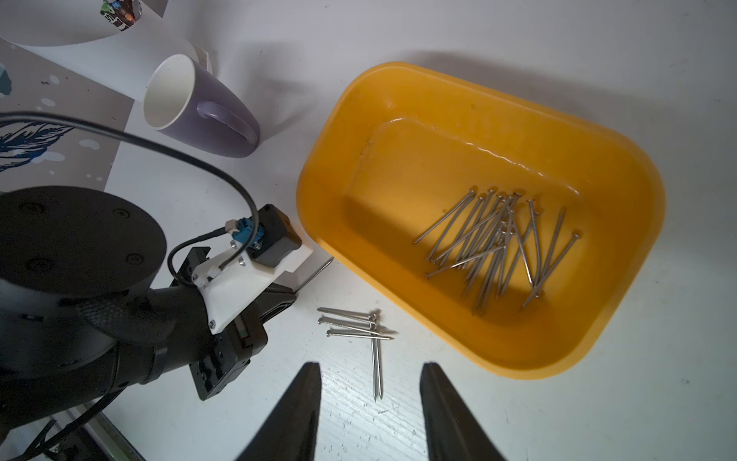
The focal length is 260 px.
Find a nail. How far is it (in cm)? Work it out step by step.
Pixel: (466, 196)
Edge pixels: (413, 243), (473, 191)
Size in the image = sqrt((473 - 413)^2 + (243 - 191)^2) = 79 px
Real size: about 7.2 cm
Depth = focal length * real size / size in the image = 260 * 7.2 / 79 = 23.7 cm
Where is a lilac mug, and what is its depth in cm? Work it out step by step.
Pixel: (193, 109)
Edge pixels: (181, 141), (224, 84)
Size in the image = sqrt((224 - 181)^2 + (141 - 84)^2) = 71 px
Real size: about 7.4 cm
Depth = focal length * real size / size in the image = 260 * 7.4 / 71 = 27.1 cm
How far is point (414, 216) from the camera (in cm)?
26.1
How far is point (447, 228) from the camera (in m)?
0.25
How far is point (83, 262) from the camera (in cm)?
10.9
